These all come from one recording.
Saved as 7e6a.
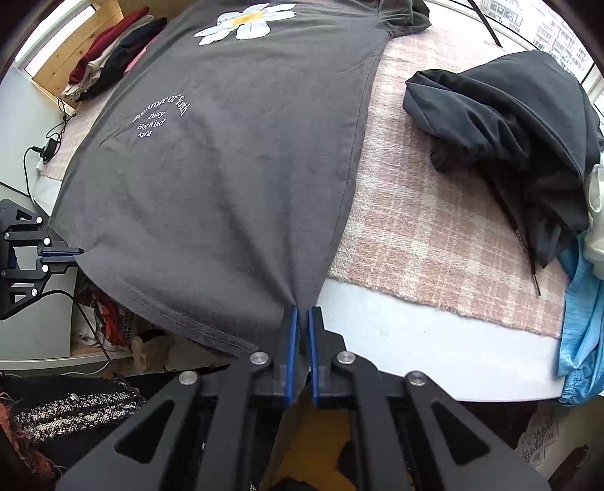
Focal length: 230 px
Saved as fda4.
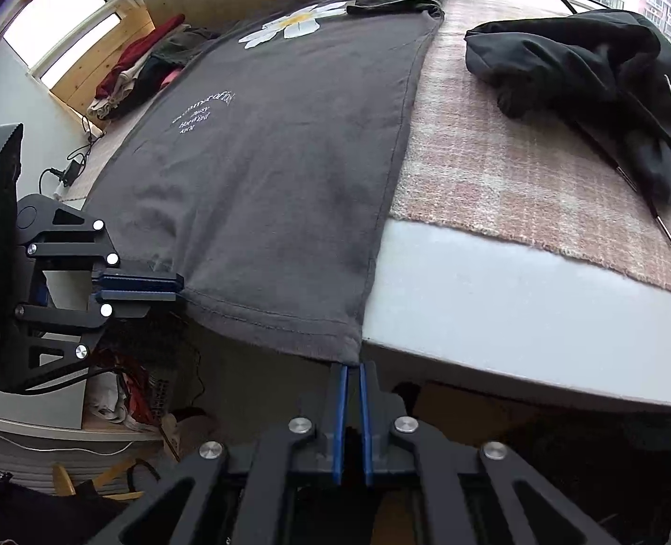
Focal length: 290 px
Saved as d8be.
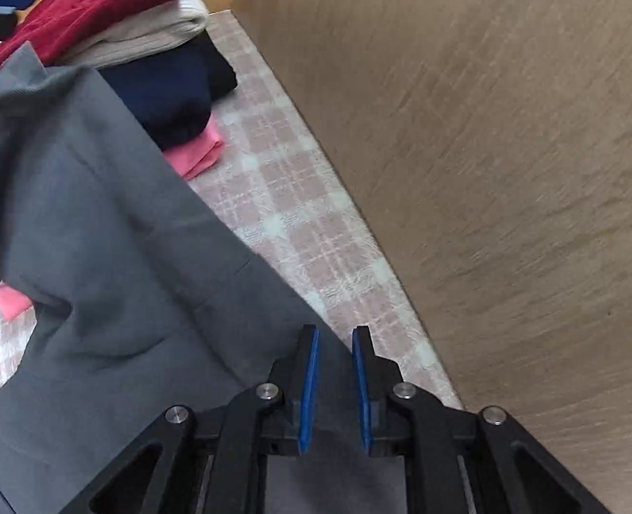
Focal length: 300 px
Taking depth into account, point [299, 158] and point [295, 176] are 0.5 inches apart.
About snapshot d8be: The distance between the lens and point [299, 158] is 6.5 inches.
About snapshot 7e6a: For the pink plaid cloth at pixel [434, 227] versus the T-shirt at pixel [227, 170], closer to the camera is the pink plaid cloth.
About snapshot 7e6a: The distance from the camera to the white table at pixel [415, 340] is 5.2 inches.
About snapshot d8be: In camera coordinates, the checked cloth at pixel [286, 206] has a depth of 5.9 inches.
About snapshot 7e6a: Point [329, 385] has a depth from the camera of 2.7 inches.
